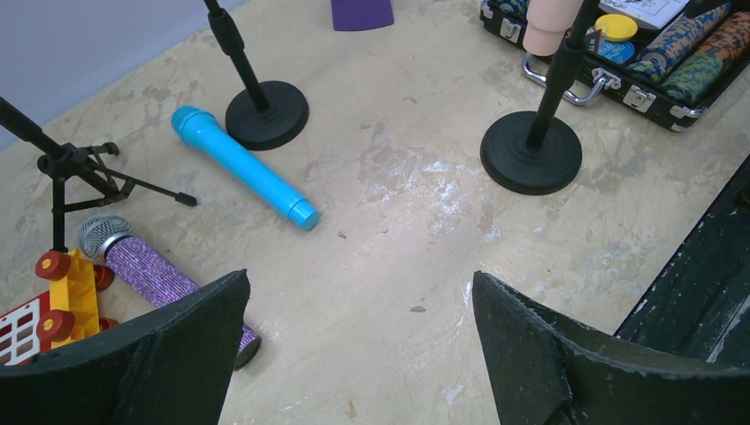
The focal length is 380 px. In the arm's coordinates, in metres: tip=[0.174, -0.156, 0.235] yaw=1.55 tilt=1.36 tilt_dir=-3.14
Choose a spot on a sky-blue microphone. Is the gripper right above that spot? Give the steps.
Sky-blue microphone: pixel (196, 127)
Where the gripper would land: (399, 365)
Error right in the image: about -0.231 m
Error up in the image: about 0.261 m
Image right, in the arm's axes = (cos(yaw), sin(yaw)) = (cos(1.55), sin(1.55)) = (0.021, 1.000)
Image up, in the arm's axes = (-sin(yaw), cos(yaw)) = (-1.000, 0.021)
Move = error right * image right + error up * image up = -0.231 * (0.021, 1.000) + 0.261 * (-1.000, 0.021) = (-0.266, -0.226) m
Goal = tip + move = (0.174, -0.156) + (-0.266, -0.226) = (-0.092, -0.382) m
Distance to move = sqrt((-0.266)^2 + (-0.226)^2) = 0.349 m
Lined up (within 0.02 m)? 0.349 >= 0.02, so no
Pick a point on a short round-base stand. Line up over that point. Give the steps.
Short round-base stand: pixel (530, 170)
Where the gripper would land: (399, 365)
Error right in the image: about 0.148 m
Error up in the image: about 0.192 m
Image right, in the arm's axes = (cos(yaw), sin(yaw)) = (cos(1.55), sin(1.55)) = (0.021, 1.000)
Image up, in the arm's axes = (-sin(yaw), cos(yaw)) = (-1.000, 0.021)
Move = error right * image right + error up * image up = 0.148 * (0.021, 1.000) + 0.192 * (-1.000, 0.021) = (-0.189, 0.152) m
Goal = tip + move = (0.174, -0.156) + (-0.189, 0.152) = (-0.015, -0.004) m
Distance to move = sqrt((-0.189)^2 + 0.152^2) = 0.243 m
Lined up to begin with (within 0.02 m)? 0.243 >= 0.02, so no
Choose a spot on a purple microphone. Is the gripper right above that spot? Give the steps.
Purple microphone: pixel (110, 243)
Where the gripper would land: (399, 365)
Error right in the image: about -0.289 m
Error up in the image: about 0.114 m
Image right, in the arm's axes = (cos(yaw), sin(yaw)) = (cos(1.55), sin(1.55)) = (0.021, 1.000)
Image up, in the arm's axes = (-sin(yaw), cos(yaw)) = (-1.000, 0.021)
Move = error right * image right + error up * image up = -0.289 * (0.021, 1.000) + 0.114 * (-1.000, 0.021) = (-0.120, -0.287) m
Goal = tip + move = (0.174, -0.156) + (-0.120, -0.287) = (0.054, -0.443) m
Distance to move = sqrt((-0.120)^2 + (-0.287)^2) = 0.311 m
Lined up (within 0.02 m)? 0.311 >= 0.02, so no
